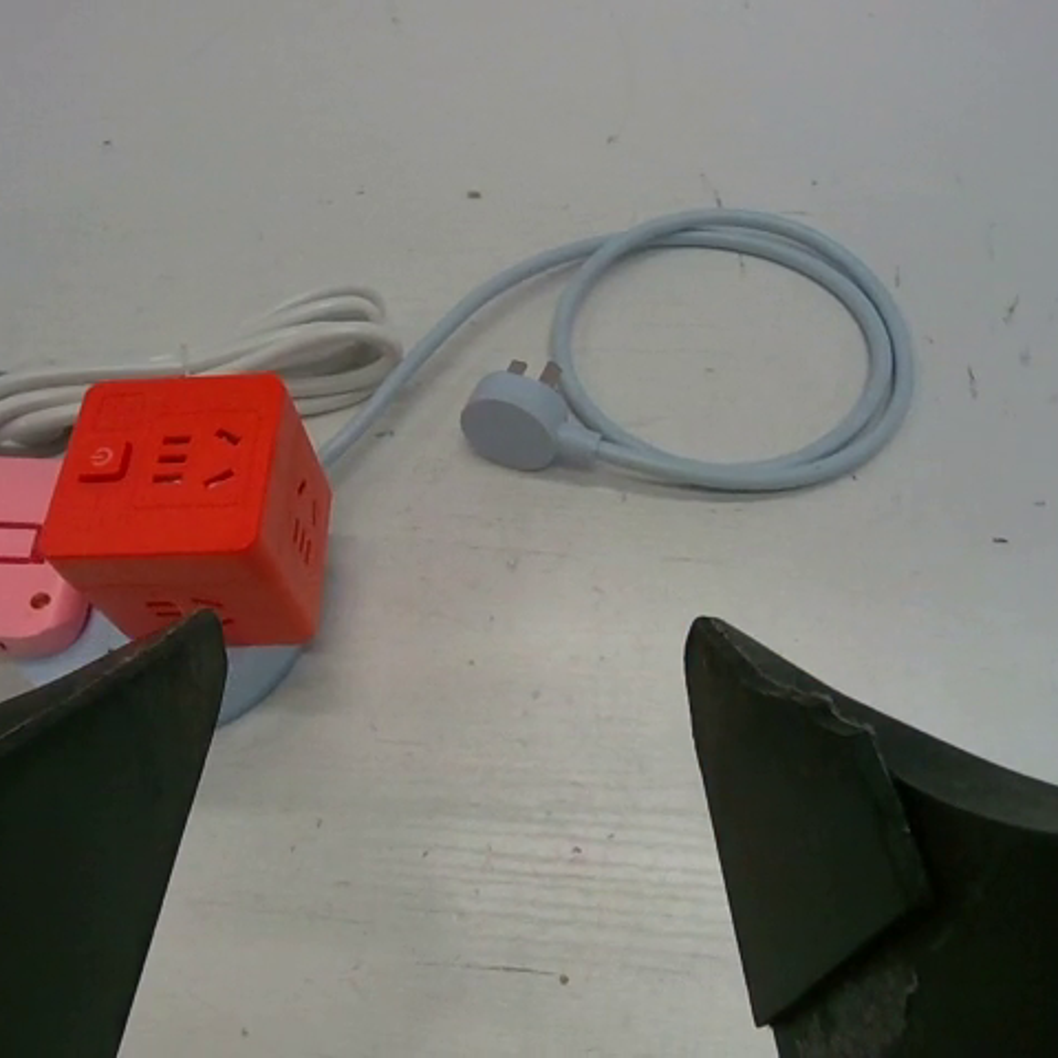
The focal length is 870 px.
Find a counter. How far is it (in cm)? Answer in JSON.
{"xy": [973, 640], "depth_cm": 27.5}
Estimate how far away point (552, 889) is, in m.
0.25
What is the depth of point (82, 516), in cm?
22.4
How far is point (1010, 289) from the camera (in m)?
0.34
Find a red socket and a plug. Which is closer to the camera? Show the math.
Red socket: pixel (190, 508), depth: about 22.3 cm
Plug: pixel (510, 415), depth: about 30.3 cm
Depths: 22.3 < 30.3
Closer: red socket
